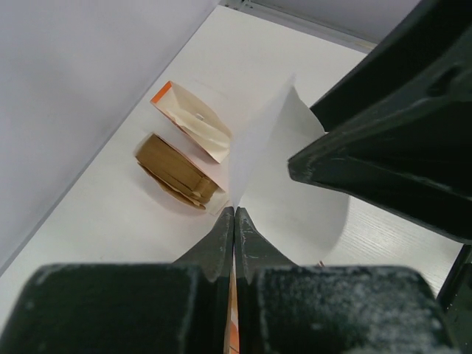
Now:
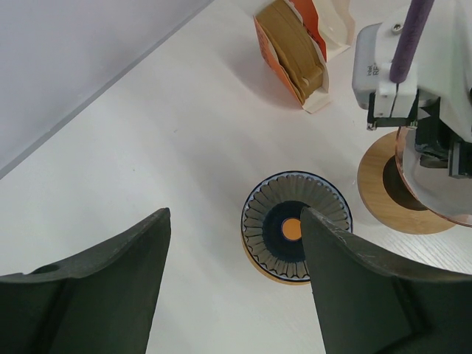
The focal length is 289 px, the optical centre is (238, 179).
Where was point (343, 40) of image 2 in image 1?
[227, 144]
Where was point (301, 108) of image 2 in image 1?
[204, 212]
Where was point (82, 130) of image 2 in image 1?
[20, 273]
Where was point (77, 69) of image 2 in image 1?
[4, 223]
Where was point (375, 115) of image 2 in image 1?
moved
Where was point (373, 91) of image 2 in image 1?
moved
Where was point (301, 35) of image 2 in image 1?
[178, 160]
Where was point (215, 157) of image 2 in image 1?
hidden
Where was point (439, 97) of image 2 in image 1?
moved
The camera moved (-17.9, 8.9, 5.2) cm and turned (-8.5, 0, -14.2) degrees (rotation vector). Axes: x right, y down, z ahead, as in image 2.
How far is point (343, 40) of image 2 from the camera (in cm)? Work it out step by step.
Same point in image 1: (227, 144)
Lens distortion: small
Corrected for the turn = (227, 144) rotated by (8.5, 0, 14.2) degrees = (241, 98)
Disparity in x = 241 - 343 = -102 px
Pixels from centre = 241 - 238 = 3 px
Depth = (focal length · move right - pixels from centre · move ahead) / disparity = (289 · (-17.9) - 3 · 5.2) / (-102) = (-5173.1 - 15.6) / (-102) = -5188.7 / (-102) = 50.9 cm
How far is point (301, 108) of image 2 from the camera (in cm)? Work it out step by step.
Same point in image 1: (204, 212)
Lens distortion: small
Corrected for the turn = (204, 212) rotated by (8.5, 0, 14.2) degrees = (202, 160)
Disparity in x = 202 - 301 = -99 px
Pixels from centre = 202 - 238 = -36 px
Depth = (focal length · move right - pixels from centre · move ahead) / disparity = (289 · (-17.9) - (-36) · 5.2) / (-99) = (-5173.1 - (-187.2)) / (-99) = -4985.9 / (-99) = 50.4 cm
